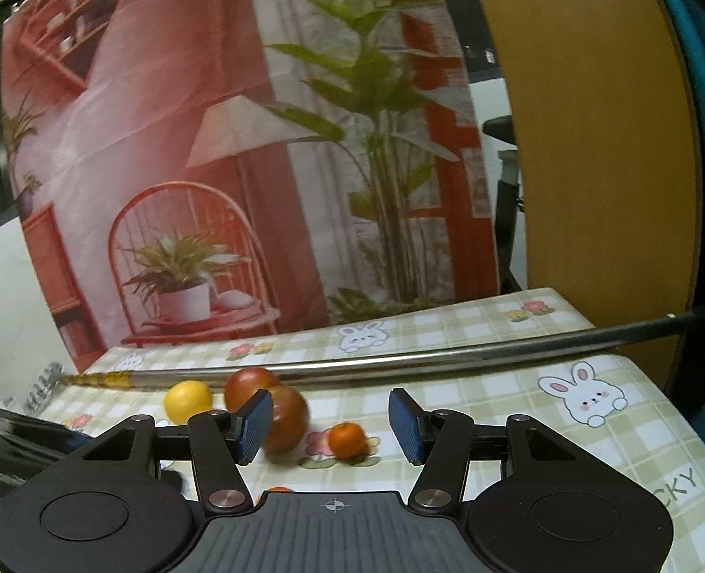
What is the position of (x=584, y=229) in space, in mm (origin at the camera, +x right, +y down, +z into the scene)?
(350, -93, 440)

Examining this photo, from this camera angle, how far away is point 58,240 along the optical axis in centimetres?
69.5

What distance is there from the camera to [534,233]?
53.4cm

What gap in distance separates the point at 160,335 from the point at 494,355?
78.8 centimetres

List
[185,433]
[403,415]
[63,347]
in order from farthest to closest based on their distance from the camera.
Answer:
1. [63,347]
2. [403,415]
3. [185,433]

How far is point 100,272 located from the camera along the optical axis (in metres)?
0.736

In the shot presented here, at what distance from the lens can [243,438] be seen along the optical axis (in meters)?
0.095

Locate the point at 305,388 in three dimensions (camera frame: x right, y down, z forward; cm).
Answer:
(-5.7, 12.4, 41.1)

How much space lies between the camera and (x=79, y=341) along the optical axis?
2.620 ft

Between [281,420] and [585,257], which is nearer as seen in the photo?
[281,420]

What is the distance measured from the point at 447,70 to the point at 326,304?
1.876ft

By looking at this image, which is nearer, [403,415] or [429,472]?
[429,472]

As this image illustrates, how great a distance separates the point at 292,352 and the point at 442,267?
38.0cm

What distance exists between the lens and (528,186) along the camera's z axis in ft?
1.680

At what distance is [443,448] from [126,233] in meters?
0.859

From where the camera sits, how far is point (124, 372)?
478mm

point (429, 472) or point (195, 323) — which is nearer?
point (429, 472)

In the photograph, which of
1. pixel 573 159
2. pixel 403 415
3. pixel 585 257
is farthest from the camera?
pixel 585 257

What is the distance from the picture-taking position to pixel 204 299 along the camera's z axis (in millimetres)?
767

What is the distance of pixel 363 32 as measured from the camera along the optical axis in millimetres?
570

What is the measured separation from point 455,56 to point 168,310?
0.874 metres

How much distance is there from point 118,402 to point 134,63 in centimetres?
72.7

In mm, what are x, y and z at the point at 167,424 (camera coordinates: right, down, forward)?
(-236, 174, 379)
